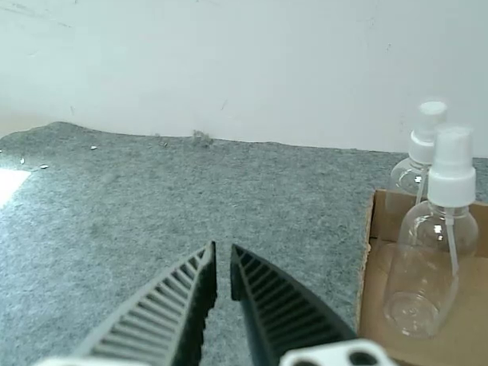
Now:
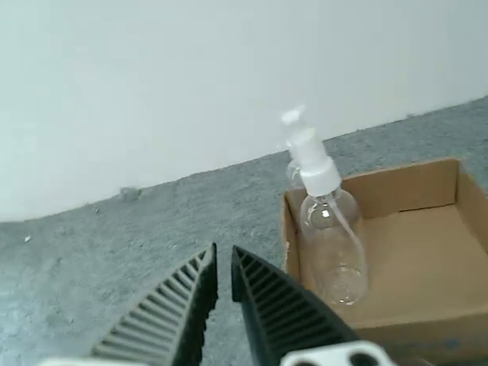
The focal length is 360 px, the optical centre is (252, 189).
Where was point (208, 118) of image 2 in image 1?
[306, 90]
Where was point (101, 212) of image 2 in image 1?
[169, 147]
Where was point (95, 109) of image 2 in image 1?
[200, 44]
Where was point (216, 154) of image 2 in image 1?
[299, 131]
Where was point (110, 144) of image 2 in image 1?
[200, 84]
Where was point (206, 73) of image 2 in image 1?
[325, 42]
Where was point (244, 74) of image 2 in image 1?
[364, 56]
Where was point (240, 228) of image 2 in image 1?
[307, 211]
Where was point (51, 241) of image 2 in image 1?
[115, 157]
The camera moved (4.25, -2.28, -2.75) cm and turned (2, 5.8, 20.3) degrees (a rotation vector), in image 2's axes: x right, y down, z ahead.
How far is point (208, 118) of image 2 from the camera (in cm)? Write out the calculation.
Match in image 1: (306, 90)
Lens distortion: small
Without the rotation = (306, 90) rotated by (-2, -5.8, -20.3) degrees = (235, 98)
Disparity in x = 235 - 208 = 27 px
Pixels from centre = 235 - 252 = -17 px
Depth = (focal length × move right - pixels from centre × move ahead) / disparity = (360 × 4.25 - (-17) × (-2.75)) / 27 = (1530 - 46.75) / 27 = 1483.25 / 27 = 54.9 cm
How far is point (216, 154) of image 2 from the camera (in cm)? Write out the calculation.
Match in image 1: (299, 131)
Lens distortion: small
Without the rotation = (299, 131) rotated by (-2, -5.8, -20.3) degrees = (242, 138)
Disparity in x = 242 - 216 = 26 px
Pixels from centre = 242 - 252 = -10 px
Depth = (focal length × move right - pixels from centre × move ahead) / disparity = (360 × 4.25 - (-10) × (-2.75)) / 26 = (1530 - 27.5) / 26 = 1502.5 / 26 = 57.8 cm
